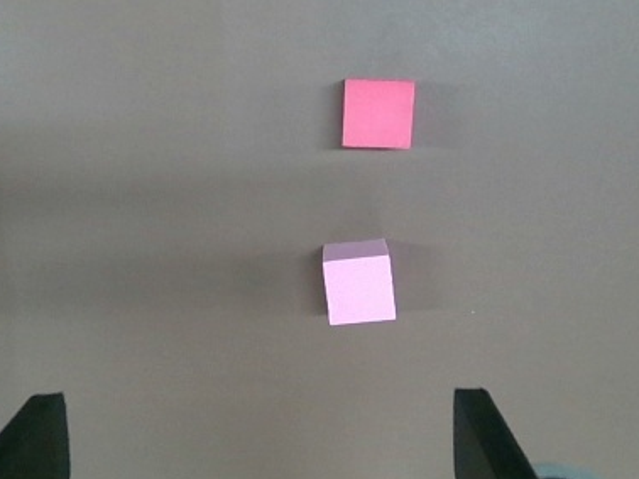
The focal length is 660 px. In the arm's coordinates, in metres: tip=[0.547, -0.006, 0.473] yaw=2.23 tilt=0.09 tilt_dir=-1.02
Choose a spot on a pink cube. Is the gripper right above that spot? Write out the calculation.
Pink cube: pixel (359, 283)
Spot straight below the gripper: (332, 172)
Error right in the image: about 0.027 m
Error up in the image: about -0.093 m
Image right, in the arm's axes = (cos(yaw), sin(yaw)) = (cos(2.23), sin(2.23)) = (-0.612, 0.790)
Image up, in the arm's axes = (-sin(yaw), cos(yaw)) = (-0.790, -0.612)
Move = error right * image right + error up * image up = 0.027 * (-0.612, 0.790) + (-0.093) * (-0.790, -0.612) = (0.057, 0.078) m
Goal = tip + move = (0.547, -0.006) + (0.057, 0.078) = (0.604, 0.072) m
Length of the move = sqrt(0.057^2 + 0.078^2) = 0.097 m
Lined up (within 0.02 m)? 0.097 >= 0.02, so no
